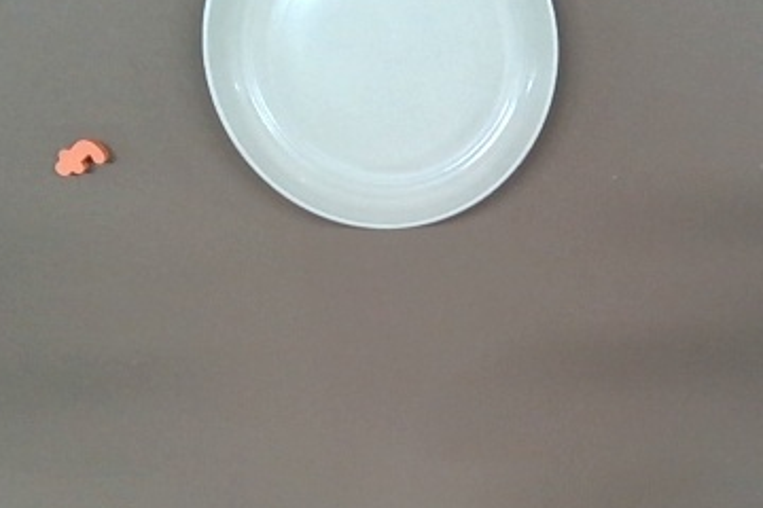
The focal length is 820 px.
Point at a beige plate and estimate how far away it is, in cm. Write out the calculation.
Position in the image: (380, 45)
Edges: (202, 45), (558, 45)
Size in the image = 558 − 202 = 356 px
Physical size ≈ 19.8 cm
Distance from the camera = focal length × physical size ÷ size in the image = 820 × 19.8 ÷ 356 = 45.6 cm
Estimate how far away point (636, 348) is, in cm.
55.3
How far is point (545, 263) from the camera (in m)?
0.530
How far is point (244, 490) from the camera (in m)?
0.583
